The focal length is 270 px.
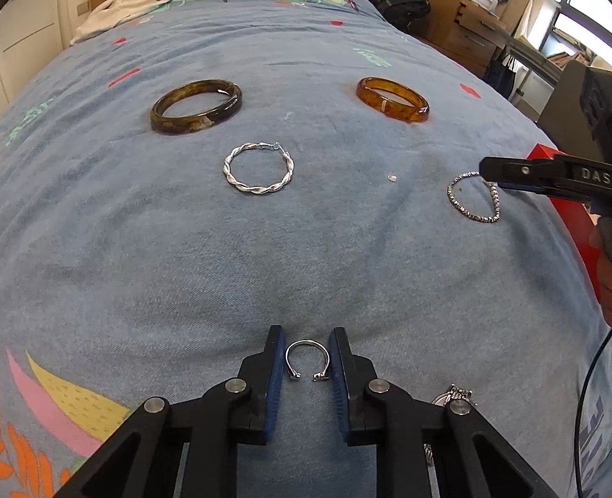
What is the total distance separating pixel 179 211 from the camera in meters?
0.127

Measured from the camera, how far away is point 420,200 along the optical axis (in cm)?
15.4

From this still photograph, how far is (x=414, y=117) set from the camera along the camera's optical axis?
0.695ft

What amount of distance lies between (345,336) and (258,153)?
0.117 meters

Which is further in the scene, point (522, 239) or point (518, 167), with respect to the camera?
point (522, 239)

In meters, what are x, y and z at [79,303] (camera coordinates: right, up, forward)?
(-0.111, -0.024, 0.093)

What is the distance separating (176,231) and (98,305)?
2.13 inches

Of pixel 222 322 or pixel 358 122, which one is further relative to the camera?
pixel 358 122

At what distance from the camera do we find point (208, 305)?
107 mm

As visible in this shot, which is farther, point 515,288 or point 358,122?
point 358,122

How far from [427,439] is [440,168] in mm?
177

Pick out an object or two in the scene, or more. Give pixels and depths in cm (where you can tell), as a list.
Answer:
- open silver ring (306, 359)
- bed (127, 230): 11.7 cm

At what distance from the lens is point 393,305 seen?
120 millimetres

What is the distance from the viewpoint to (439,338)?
11.4 cm

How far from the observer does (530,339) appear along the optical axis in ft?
0.381

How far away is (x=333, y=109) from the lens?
19.6 centimetres

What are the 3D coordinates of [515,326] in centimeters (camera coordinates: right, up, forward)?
(12.8, -4.4, 12.0)

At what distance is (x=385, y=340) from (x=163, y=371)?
0.097 meters
